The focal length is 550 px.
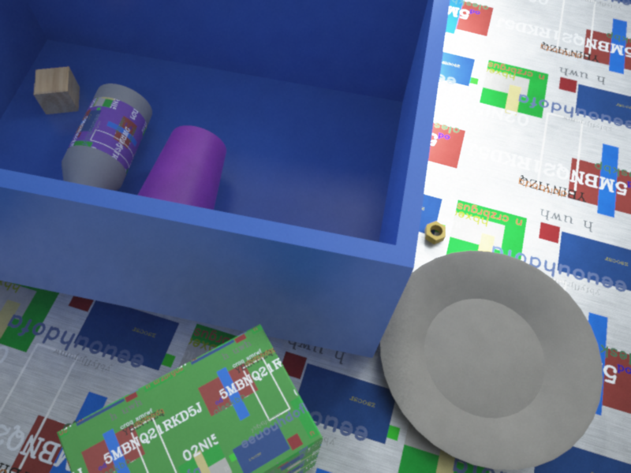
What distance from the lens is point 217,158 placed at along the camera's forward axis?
437 mm

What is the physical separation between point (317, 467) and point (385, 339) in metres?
0.101

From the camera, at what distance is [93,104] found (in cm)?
45.7

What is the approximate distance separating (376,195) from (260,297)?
17.4 cm

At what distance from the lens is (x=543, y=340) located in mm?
420

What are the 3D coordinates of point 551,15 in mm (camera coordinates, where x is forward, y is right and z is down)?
(589, 253, -237)

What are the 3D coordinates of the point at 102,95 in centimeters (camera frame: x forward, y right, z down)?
(45.9, -17.8, -11.8)

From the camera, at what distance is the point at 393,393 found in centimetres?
38.5

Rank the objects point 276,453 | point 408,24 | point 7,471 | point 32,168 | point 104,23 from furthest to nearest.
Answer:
point 104,23 → point 32,168 → point 408,24 → point 7,471 → point 276,453

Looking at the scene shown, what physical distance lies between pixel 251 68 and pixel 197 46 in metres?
0.053

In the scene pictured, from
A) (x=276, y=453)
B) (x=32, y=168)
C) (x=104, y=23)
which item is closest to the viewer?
(x=276, y=453)

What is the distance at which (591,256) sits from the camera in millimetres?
459

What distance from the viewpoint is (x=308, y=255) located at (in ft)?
0.904

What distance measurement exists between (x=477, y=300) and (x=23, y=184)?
1.072 feet

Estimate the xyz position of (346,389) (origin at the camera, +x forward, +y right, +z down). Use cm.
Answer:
(40.4, 2.3, 11.3)

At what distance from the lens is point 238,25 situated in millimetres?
483

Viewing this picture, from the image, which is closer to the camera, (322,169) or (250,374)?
(250,374)

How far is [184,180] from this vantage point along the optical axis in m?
0.409

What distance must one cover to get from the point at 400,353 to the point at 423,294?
0.052 m

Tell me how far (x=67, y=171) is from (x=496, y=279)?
0.349 meters

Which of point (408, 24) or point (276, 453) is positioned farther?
point (408, 24)

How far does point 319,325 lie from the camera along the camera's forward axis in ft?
1.224
